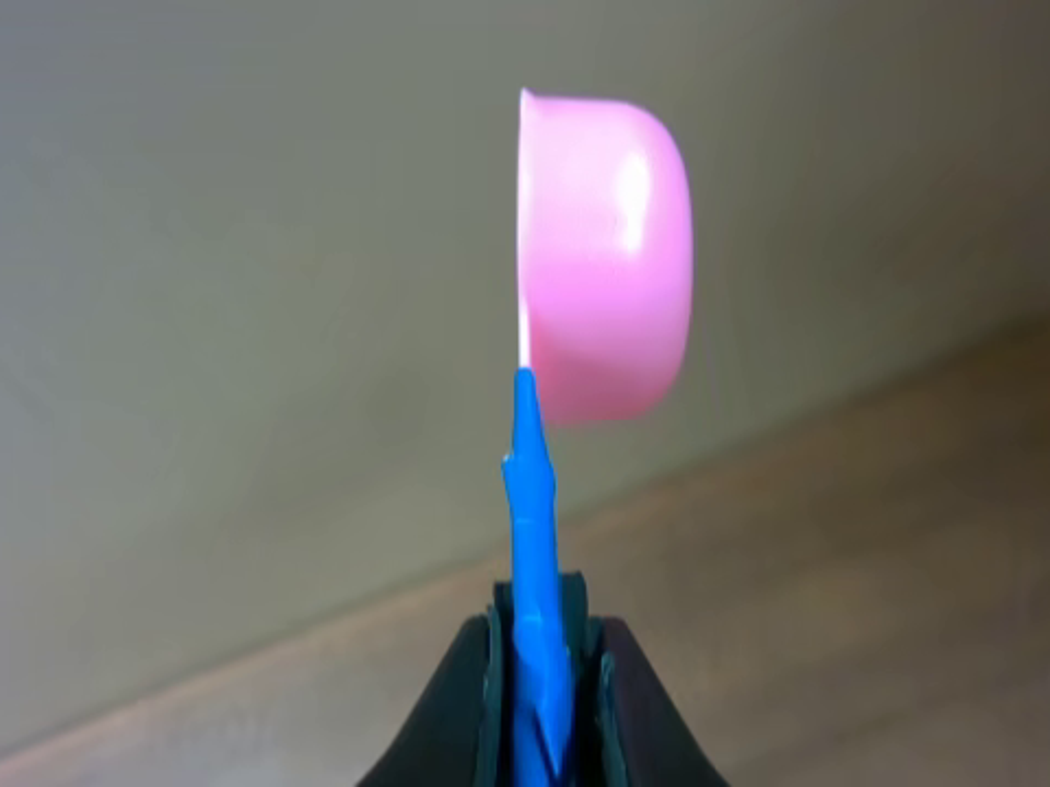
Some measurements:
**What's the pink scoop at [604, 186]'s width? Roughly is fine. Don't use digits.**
thirty-five millimetres

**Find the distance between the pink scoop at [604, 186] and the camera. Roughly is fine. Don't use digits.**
one hundred thirty-seven millimetres

